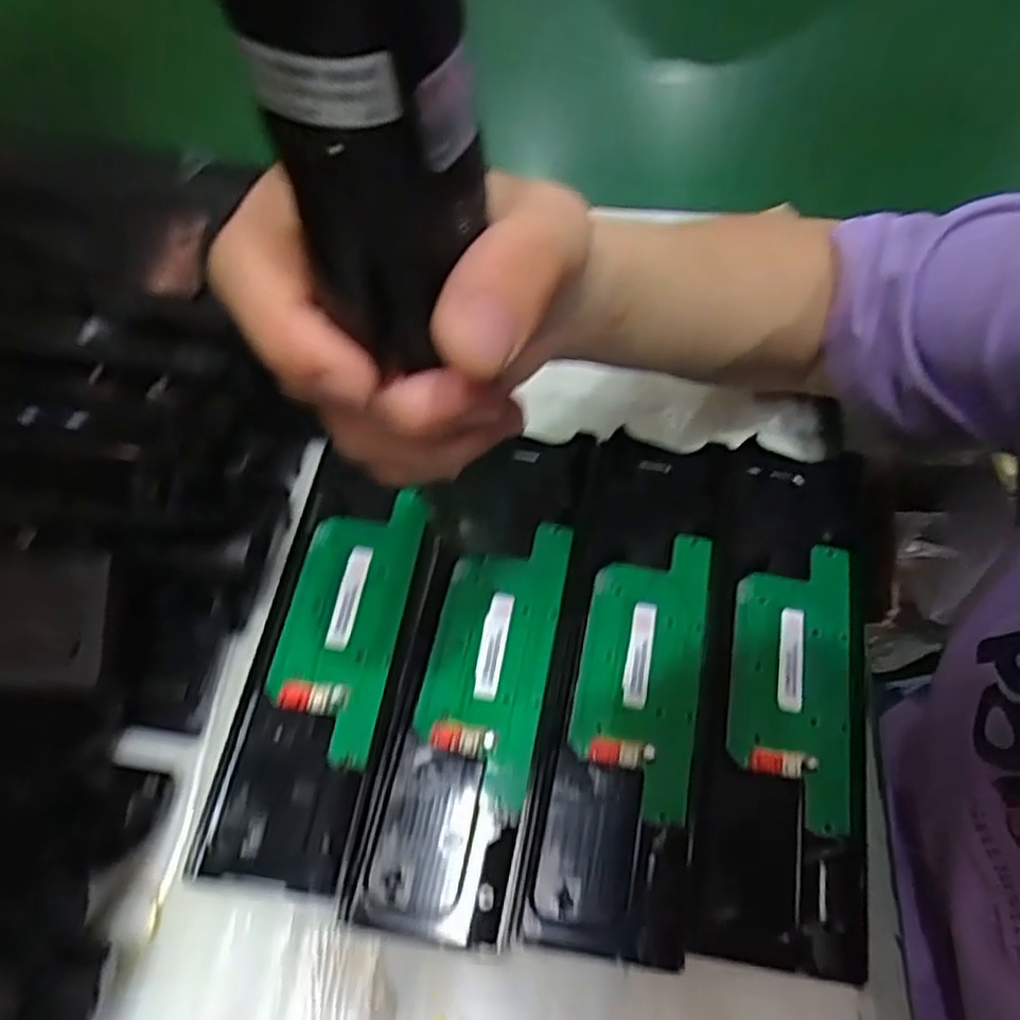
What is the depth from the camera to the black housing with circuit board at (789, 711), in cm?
34.1
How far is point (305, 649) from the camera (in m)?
0.331
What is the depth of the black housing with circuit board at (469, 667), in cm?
34.4
